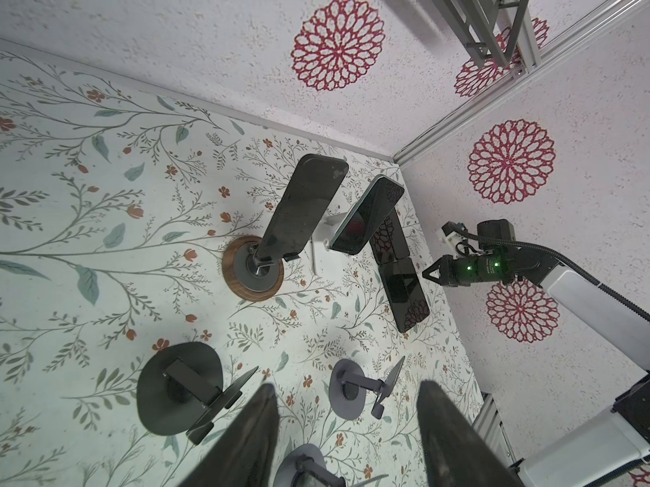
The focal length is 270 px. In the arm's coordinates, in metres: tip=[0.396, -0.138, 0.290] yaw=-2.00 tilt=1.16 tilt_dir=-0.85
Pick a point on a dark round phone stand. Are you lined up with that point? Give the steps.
Dark round phone stand: at (348, 384)
Spot straight below the gripper: (154, 407)
Offset right in the image ~ 0.263 m
Offset up in the image ~ 0.029 m
Image right, in the arm's axes = (cos(yaw), sin(yaw)) = (cos(-2.00), sin(-2.00)) = (-0.416, -0.909)
Image up, in the arm's axes = (-sin(yaw), cos(yaw)) = (0.909, -0.416)
Move = offset right * image right + offset up * image up = 0.263 * (-0.416, -0.909) + 0.029 * (0.909, -0.416) = (-0.083, -0.251) m
New position = tip + move = (0.396, -0.138) + (-0.083, -0.251) = (0.313, -0.389) m
Length of the move = sqrt((-0.083)**2 + (-0.251)**2) = 0.264 m
Lined up (within 0.02 m)? 0.264 >= 0.02, so no
